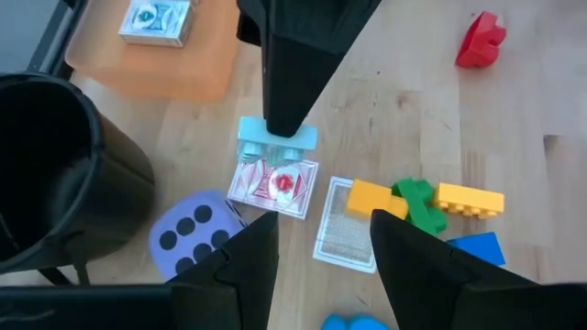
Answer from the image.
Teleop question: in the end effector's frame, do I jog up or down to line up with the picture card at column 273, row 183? down
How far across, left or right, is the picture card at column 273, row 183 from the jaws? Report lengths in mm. left 36 millimeters
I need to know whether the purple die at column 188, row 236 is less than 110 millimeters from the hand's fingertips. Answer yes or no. no
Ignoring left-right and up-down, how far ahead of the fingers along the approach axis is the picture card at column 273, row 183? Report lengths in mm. around 209 millimeters
